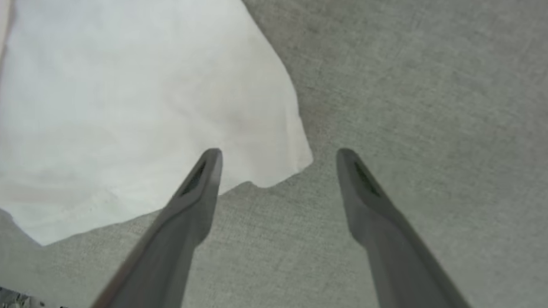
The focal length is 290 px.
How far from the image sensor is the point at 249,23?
9.9cm

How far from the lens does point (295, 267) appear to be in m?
0.157

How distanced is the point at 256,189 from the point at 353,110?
0.055m

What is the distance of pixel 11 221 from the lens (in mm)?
138

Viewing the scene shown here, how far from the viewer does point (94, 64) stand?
4.06 inches

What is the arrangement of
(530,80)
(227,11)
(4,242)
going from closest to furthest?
(227,11)
(530,80)
(4,242)

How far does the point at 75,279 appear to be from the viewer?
161 millimetres

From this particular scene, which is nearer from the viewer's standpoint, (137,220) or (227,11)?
(227,11)

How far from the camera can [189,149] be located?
121mm

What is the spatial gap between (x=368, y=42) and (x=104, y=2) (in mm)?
94

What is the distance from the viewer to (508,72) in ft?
0.377

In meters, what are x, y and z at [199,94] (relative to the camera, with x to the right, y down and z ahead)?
(-0.029, -0.023, 0.110)

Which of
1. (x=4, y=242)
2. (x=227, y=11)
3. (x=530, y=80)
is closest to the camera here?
(x=227, y=11)

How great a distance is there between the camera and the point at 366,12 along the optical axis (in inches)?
3.97

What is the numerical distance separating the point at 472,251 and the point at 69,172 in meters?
0.206

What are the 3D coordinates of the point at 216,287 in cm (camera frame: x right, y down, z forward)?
(-3.2, 7.5, 16.3)

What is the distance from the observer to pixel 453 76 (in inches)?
4.49

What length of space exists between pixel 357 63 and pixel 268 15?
0.127ft

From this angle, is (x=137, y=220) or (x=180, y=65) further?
(x=137, y=220)

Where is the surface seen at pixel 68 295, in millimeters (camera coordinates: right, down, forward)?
(-122, 84, 169)

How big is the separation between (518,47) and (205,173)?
0.133m

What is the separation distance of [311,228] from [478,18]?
114mm

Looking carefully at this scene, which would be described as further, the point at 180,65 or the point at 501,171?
the point at 501,171
